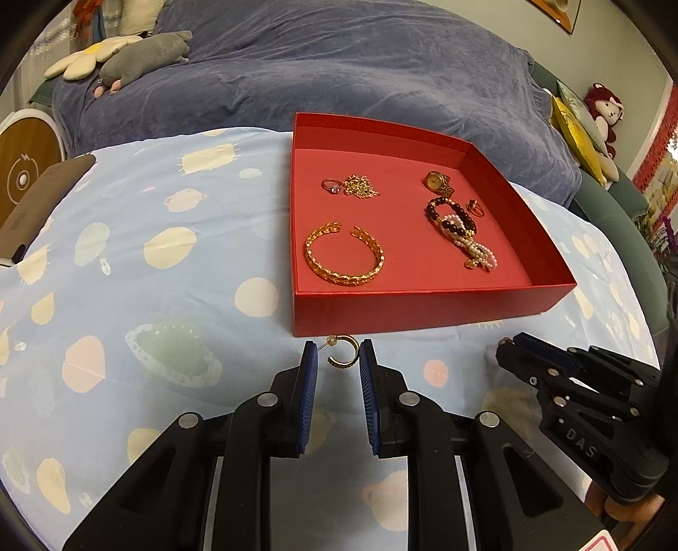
How much distance lies between pixel (160, 283) and pixel (218, 92), point to point?
Options: 2813mm | 1777mm | 709mm | 1123mm
=> 709mm
Is pixel (241, 138) nearer to the camera than pixel (160, 283), or the other way round?
Options: pixel (160, 283) | pixel (241, 138)
=> pixel (160, 283)
between pixel (218, 92) and pixel (136, 390) which is further from camera
Options: pixel (136, 390) | pixel (218, 92)
=> pixel (218, 92)
Depth reading at pixel (412, 400)?
Options: 125mm | 209mm | 75mm
=> 75mm
